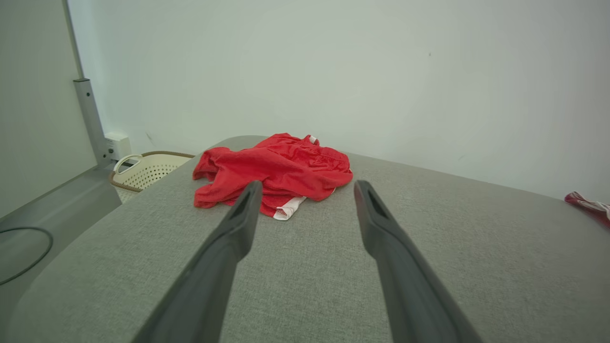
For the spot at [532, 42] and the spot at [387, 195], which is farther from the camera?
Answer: The spot at [532, 42].
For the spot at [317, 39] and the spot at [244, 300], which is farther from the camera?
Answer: The spot at [317, 39].
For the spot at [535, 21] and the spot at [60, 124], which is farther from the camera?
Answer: The spot at [60, 124].
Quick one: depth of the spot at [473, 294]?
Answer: 22.9 cm.
